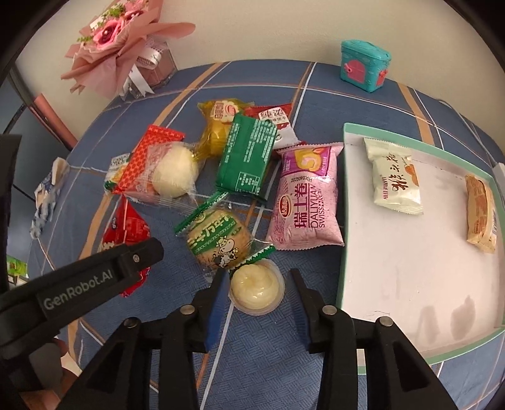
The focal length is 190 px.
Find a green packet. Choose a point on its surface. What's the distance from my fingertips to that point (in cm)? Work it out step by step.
Where the fingertips would meet: at (257, 275), depth ≈ 12.9 cm
Green packet: at (251, 138), depth ≈ 16.1 cm
Ahead = object depth − fingertip depth = 16.1 − 12.9 = 3.2 cm
Right of the fingertips ≈ -0.5 cm
Down from the fingertips ≈ -11.0 cm
Straight-line distance = √(ahead² + right² + down²) = √(3.2² + (-0.5)² + (-11.0)²) = 11.5 cm
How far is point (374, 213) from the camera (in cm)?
16.3
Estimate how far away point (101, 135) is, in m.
0.34
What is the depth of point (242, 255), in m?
0.15
